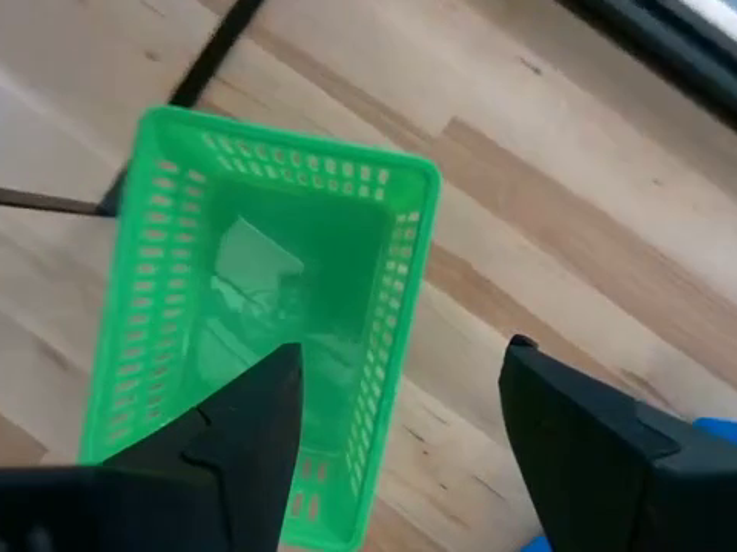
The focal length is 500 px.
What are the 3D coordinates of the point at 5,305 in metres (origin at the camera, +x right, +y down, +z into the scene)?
(-0.181, 0.015, 0.244)

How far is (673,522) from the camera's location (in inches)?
2.25

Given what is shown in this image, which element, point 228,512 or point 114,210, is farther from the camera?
point 114,210

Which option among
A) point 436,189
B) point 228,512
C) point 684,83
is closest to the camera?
point 228,512

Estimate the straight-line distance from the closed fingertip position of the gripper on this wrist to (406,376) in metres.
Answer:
0.139

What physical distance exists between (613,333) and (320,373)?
14.3 cm

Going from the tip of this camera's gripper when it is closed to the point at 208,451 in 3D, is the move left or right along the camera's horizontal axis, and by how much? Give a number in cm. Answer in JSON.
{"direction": "left", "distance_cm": 2.8}

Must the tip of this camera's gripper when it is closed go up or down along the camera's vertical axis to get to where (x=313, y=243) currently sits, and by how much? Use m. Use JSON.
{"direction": "up", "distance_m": 0.035}

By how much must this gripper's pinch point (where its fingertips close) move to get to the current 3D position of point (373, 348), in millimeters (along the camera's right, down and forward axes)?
(-7, 15, 118)

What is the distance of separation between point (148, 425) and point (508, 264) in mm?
186

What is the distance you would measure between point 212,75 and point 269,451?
21.1cm

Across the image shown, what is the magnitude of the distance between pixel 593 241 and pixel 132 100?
9.15 inches

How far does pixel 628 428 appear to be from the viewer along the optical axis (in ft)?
0.224

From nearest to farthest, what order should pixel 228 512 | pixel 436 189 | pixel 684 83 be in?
pixel 228 512 → pixel 436 189 → pixel 684 83

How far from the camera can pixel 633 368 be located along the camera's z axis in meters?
0.242

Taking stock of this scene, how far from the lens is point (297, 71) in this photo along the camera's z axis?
0.237 m

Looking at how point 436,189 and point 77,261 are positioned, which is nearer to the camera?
point 436,189

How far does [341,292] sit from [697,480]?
0.635 feet

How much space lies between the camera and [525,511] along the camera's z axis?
24.6cm

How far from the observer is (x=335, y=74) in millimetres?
237

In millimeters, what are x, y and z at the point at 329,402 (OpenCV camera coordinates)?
(-19, 62, 244)

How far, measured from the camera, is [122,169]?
0.240m

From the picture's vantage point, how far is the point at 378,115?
0.781 ft

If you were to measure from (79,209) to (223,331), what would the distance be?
93 millimetres

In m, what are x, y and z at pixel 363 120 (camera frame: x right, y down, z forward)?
(-0.003, -0.074, 0.238)

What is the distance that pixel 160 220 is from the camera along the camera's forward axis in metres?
0.205

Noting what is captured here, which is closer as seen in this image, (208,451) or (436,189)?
(208,451)
